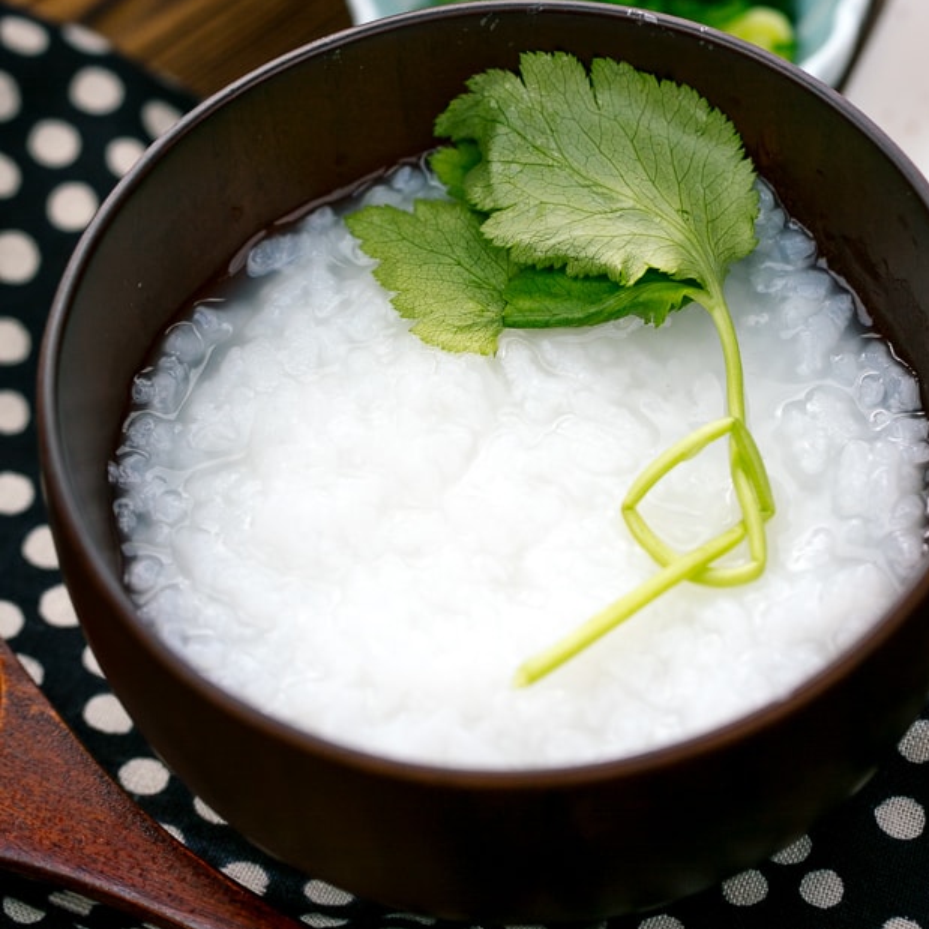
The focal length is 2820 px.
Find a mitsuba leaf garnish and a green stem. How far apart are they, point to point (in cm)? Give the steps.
Mitsuba leaf garnish: at (584, 258), depth ≈ 36.9 cm
Green stem: at (652, 541), depth ≈ 34.3 cm
Gap in the image plane ≈ 3.4 cm
Depth gap = 36.9 - 34.3 = 2.6 cm
Straight-line distance = √(gap in the image plane² + depth gap²) = √(3.4² + 2.6²) = 4.3 cm
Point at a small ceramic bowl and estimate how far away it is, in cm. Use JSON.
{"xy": [574, 803], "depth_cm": 31.7}
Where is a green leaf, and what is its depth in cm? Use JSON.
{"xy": [607, 168], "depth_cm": 37.5}
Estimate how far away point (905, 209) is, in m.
0.358
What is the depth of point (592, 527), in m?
0.351
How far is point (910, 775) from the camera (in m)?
0.385
